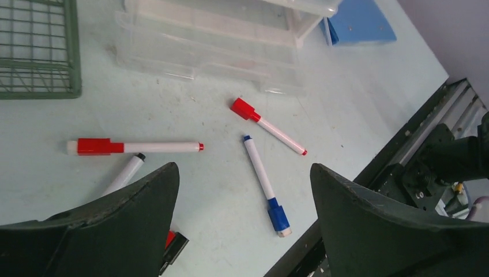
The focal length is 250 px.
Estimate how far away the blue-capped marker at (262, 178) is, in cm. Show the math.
Actual size ≈ 11.1 cm
Endpoints: (246, 136), (285, 236)
Size in the image = sqrt((285 - 246)^2 + (236 - 136)^2) = 107 px
Distance = focal length * actual size / size in the image = 250 * 11.1 / 107 = 25.9 cm
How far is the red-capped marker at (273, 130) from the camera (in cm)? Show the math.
Actual size ≈ 10.5 cm
Endpoints: (234, 102), (305, 153)
Size in the image = sqrt((305 - 234)^2 + (153 - 102)^2) = 87 px
Distance = focal length * actual size / size in the image = 250 * 10.5 / 87 = 30.2 cm
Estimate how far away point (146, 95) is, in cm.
24.3
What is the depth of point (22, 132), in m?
0.19
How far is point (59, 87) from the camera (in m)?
0.21
